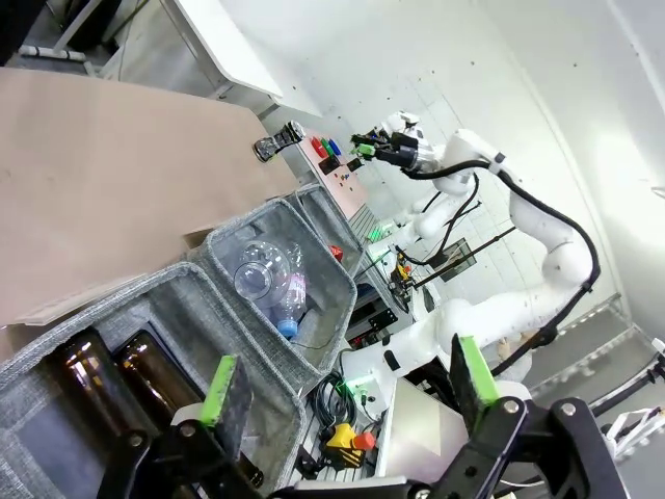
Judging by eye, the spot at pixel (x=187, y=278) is 0.37 m from the camera.
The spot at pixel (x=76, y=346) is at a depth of 0.23 m.
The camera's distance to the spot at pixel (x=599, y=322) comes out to 3.17 m.
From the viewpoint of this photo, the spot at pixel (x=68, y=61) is 1.63 m away.
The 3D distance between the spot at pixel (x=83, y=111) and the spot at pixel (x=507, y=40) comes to 3.39 m.
